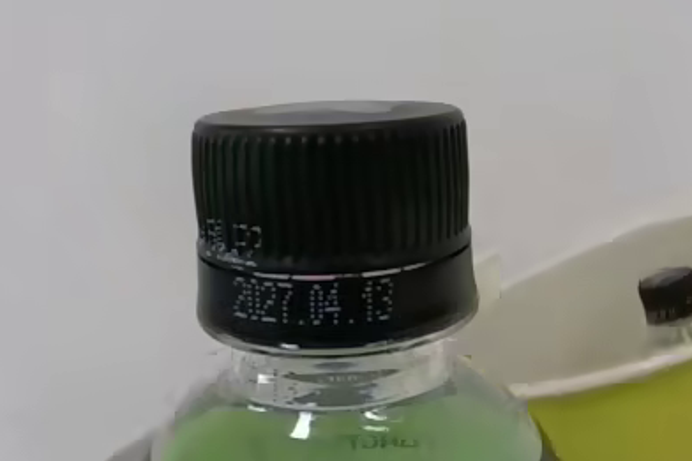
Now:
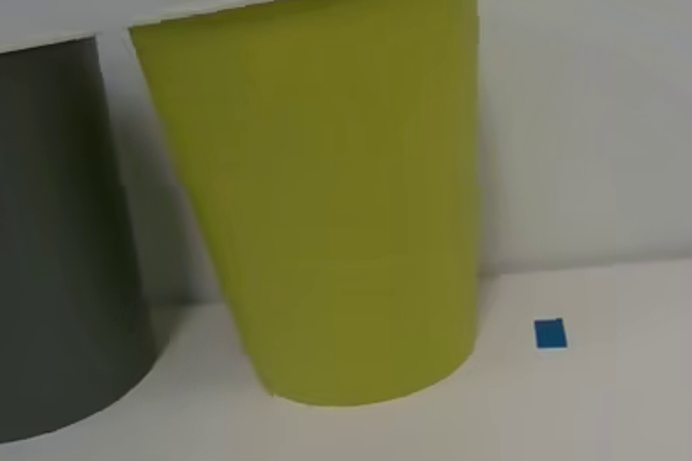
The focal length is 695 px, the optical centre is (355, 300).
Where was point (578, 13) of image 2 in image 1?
out of view
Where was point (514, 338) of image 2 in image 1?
out of view
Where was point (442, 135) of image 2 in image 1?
out of view
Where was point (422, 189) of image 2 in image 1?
out of view
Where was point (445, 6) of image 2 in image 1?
out of view
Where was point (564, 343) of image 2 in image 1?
out of view
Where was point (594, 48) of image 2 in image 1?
out of view
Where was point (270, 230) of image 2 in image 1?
out of view
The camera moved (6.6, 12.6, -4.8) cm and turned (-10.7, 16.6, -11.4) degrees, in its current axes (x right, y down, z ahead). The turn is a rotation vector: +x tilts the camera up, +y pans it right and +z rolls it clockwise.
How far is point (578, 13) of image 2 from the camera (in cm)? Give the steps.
Same point in image 1: out of view, so can't triangulate
Depth ≈ 47.2 cm
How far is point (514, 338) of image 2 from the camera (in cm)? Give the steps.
Same point in image 1: out of view, so can't triangulate
Depth ≈ 46.8 cm
